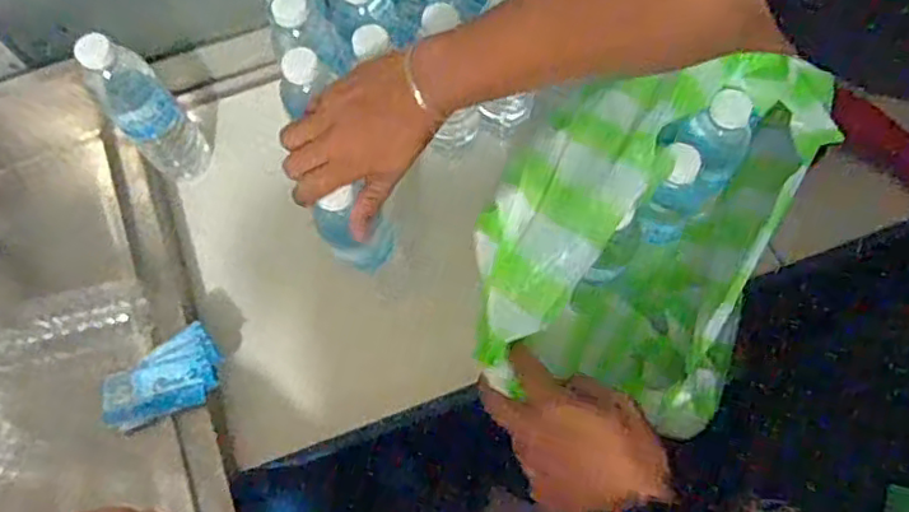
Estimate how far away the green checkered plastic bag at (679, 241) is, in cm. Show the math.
Endpoints: (820, 70), (654, 430)
Actual span ≈ 30.7 cm
Span in pixels = √((820 − 654)² + (430 − 70)²) = 396 px
Focal length ≈ 720 px
Distance = focal length × actual span / span in pixels = 720 × 30.7 / 396 = 55.8 cm
